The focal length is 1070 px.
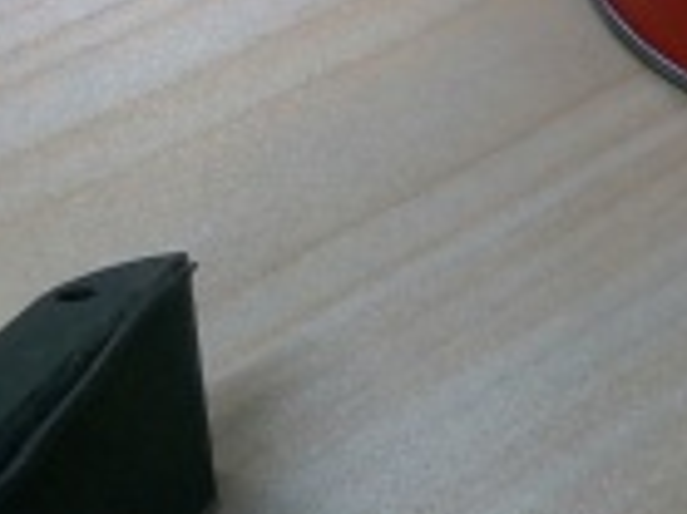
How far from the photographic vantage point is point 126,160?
0.12m

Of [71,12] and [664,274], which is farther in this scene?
[71,12]

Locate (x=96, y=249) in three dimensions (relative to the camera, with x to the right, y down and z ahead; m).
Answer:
(-0.025, -0.001, 0.120)

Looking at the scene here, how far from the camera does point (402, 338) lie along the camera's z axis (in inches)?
4.32

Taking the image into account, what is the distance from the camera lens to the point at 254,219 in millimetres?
119

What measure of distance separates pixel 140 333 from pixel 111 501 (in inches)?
0.46

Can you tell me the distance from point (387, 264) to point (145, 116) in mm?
34

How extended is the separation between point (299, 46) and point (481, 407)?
0.05m

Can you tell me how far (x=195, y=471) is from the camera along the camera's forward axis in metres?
0.10

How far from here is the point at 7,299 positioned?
0.391 feet

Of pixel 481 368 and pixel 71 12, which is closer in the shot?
pixel 481 368

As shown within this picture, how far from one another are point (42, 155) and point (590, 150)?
2.39 inches

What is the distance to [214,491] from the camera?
105 mm

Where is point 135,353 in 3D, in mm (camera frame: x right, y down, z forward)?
(-14, 7, 80)

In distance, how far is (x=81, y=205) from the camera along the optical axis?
0.12 meters

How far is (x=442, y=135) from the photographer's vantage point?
0.394 ft

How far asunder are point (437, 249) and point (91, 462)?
0.161ft

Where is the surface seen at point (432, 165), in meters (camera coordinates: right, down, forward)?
(0.010, -0.010, 0.119)

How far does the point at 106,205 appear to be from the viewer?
0.402 ft
